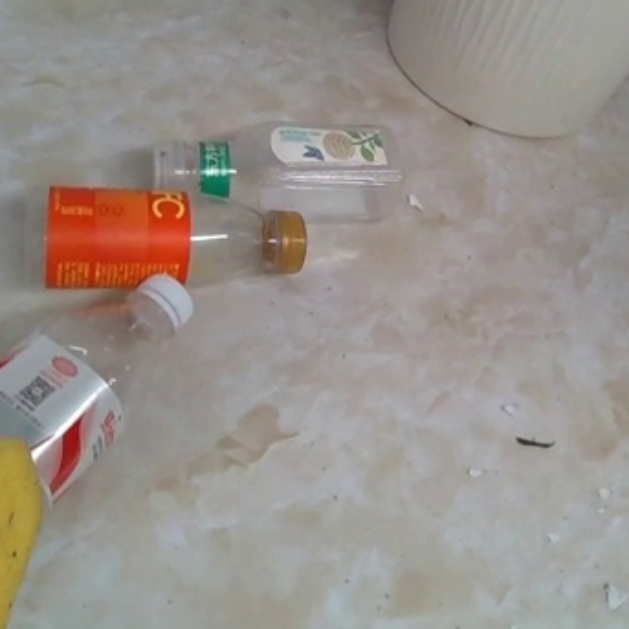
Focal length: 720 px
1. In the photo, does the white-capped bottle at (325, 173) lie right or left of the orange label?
right
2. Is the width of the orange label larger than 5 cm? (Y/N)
Y
